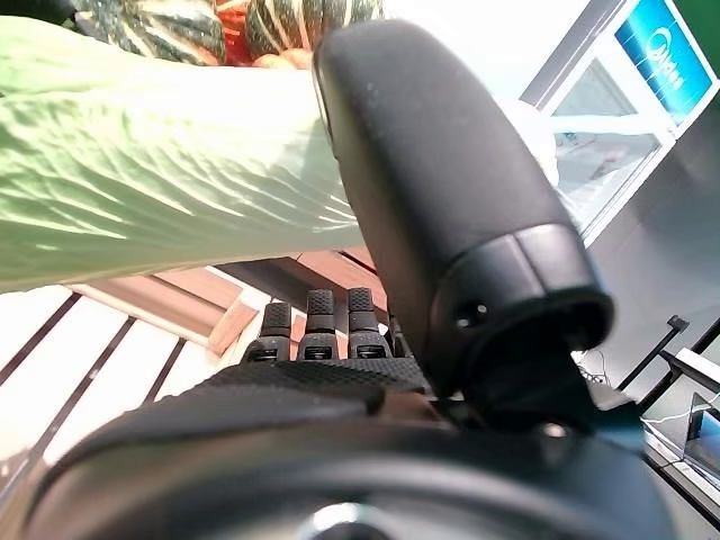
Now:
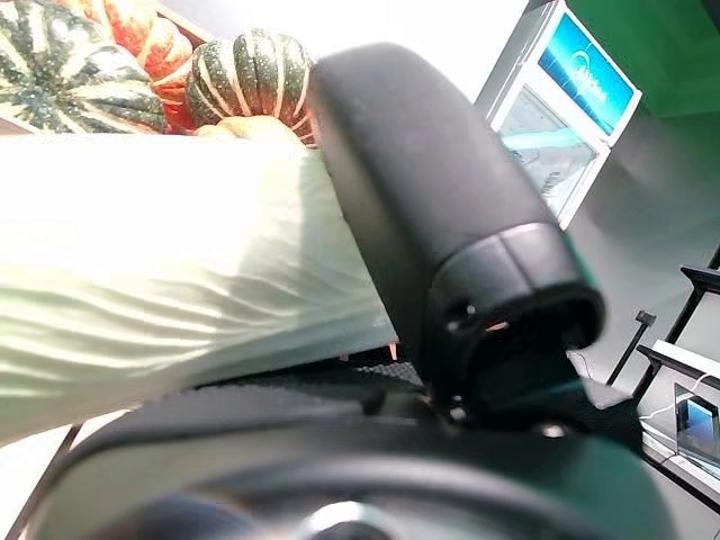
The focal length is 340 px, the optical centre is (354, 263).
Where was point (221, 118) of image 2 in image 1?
[280, 51]
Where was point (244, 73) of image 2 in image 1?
[310, 5]
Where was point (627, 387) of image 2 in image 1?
[639, 391]
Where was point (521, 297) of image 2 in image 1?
on the gripper
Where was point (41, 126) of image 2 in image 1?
[106, 37]
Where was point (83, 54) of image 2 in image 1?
out of view
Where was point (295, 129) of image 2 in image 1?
hidden
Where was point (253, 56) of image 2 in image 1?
out of view
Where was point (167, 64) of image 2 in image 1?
out of view
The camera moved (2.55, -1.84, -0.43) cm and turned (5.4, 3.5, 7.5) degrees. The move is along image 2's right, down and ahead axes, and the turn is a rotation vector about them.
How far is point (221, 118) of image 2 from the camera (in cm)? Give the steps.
Match in image 1: (280, 51)
Lens distortion: small
Corrected for the turn = (280, 51) rotated by (-5.4, -3.5, -7.5) degrees = (238, 102)
Disparity in x = 238 - 221 = 17 px
Pixels from centre = 238 - 354 = -116 px
Depth = (focal length × move right - pixels from centre × move ahead) / disparity = (340 × 2.55 - (-116) × (-0.43)) / 17 = (867 - 49.88) / 17 = 817.12 / 17 = 48.1 cm
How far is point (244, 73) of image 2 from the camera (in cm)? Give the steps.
Match in image 1: (310, 5)
Lens distortion: small
Corrected for the turn = (310, 5) rotated by (-5.4, -3.5, -7.5) degrees = (262, 58)
Disparity in x = 262 - 244 = 18 px
Pixels from centre = 262 - 354 = -92 px
Depth = (focal length × move right - pixels from centre × move ahead) / disparity = (340 × 2.55 - (-92) × (-0.43)) / 18 = (867 - 39.56) / 18 = 827.44 / 18 = 46.0 cm
